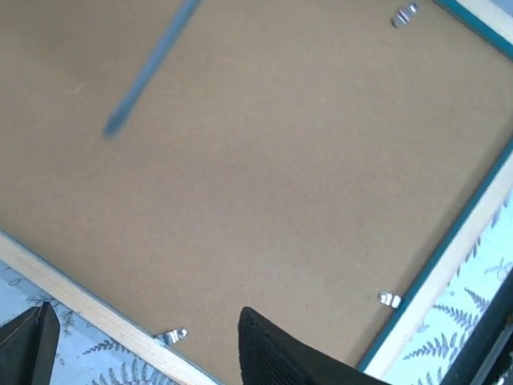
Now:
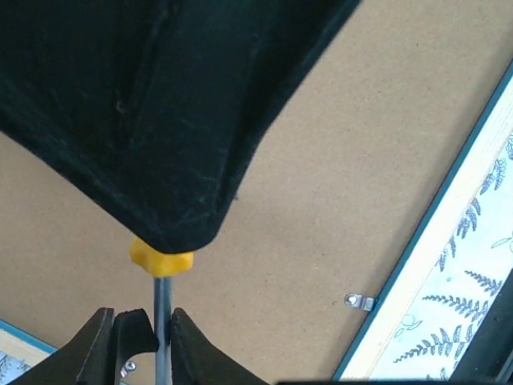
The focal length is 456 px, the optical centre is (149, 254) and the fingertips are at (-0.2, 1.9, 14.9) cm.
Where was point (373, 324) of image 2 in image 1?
[400, 321]
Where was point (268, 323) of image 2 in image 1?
[314, 308]
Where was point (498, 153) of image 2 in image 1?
[502, 199]
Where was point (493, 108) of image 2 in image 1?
[503, 163]
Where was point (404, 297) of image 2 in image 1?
[425, 302]
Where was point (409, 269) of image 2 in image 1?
[432, 277]
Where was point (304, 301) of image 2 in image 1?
[346, 292]
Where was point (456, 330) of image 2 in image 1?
[453, 337]
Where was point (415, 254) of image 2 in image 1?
[438, 265]
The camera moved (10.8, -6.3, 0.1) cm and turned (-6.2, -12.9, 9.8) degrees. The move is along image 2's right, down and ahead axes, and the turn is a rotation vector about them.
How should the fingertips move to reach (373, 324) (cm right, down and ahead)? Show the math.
Match in image 1: (400, 321)
Lens distortion: small
Corrected for the turn = (400, 321) rotated by (6.2, 12.9, -9.8) degrees = (559, 218)
Parallax in x = 559 − 373 = 186 px
Pixels from centre = 559 − 149 = 410 px
Depth = (focal length × move right − pixels from centre × move ahead) / parallax = (456 × 10.8 − 410 × 0.1) / 186 = (4924.8 − 41) / 186 = 4883.8 / 186 = 26.3 cm
Right of the camera = (x − centre x) × depth / focal length = (373 − 149) × 26.3 / 456 = 12.9 cm
Down from the camera = (y − centre y) × depth / focal length = (324 − 254) × 26.3 / 456 = 4.0 cm
Offset = (right, down, depth) − fingertips = (12.9, 4.0, 26.3) − (-0.2, 1.9, 14.9) = (13.1, 2.1, 11.4) cm
Between the fingers? no
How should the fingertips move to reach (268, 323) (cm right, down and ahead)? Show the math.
Match in image 1: (314, 308)
Lens distortion: small
Corrected for the turn = (314, 308) rotated by (6.2, 12.9, -9.8) degrees = (445, 220)
Parallax in x = 445 − 268 = 177 px
Pixels from centre = 445 − 149 = 296 px
Depth = (focal length × move right − pixels from centre × move ahead) / parallax = (456 × 10.8 − 296 × 0.1) / 177 = (4924.8 − 29.6) / 177 = 4895.2 / 177 = 27.7 cm
Right of the camera = (x − centre x) × depth / focal length = (268 − 149) × 27.7 / 456 = 7.2 cm
Down from the camera = (y − centre y) × depth / focal length = (323 − 254) × 27.7 / 456 = 4.2 cm
Offset = (right, down, depth) − fingertips = (7.2, 4.2, 27.7) − (-0.2, 1.9, 14.9) = (7.4, 2.3, 12.8) cm
Between the fingers? no
